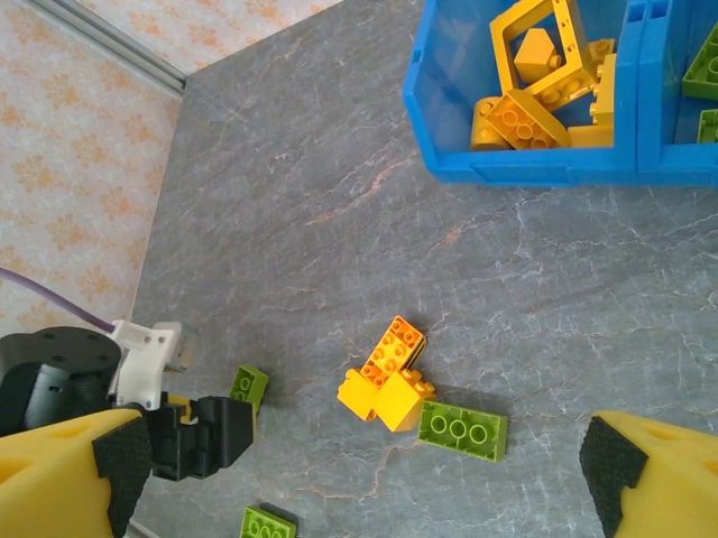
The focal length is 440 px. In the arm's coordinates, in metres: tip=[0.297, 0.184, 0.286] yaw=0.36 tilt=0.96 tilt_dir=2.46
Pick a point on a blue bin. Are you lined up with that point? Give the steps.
Blue bin: at (539, 163)
Spot straight below the gripper: (595, 419)
Gap right in the image ≈ 0.001 m
Gap up in the image ≈ 0.173 m
Image right, in the arm's axes = (cos(yaw), sin(yaw)) = (cos(0.36), sin(0.36)) = (0.936, 0.352)
Image up, in the arm's axes = (-sin(yaw), cos(yaw)) = (-0.352, 0.936)
Move = gap right × image right + gap up × image up = 0.001 × (0.936, 0.352) + 0.173 × (-0.352, 0.936) = (-0.060, 0.162) m
New position = tip + move = (0.297, 0.184) + (-0.060, 0.162) = (0.237, 0.346) m
Distance to move = √((-0.060)² + 0.162²) = 0.173 m
Lined up (within 0.02 m)? 0.173 ≥ 0.02, so no
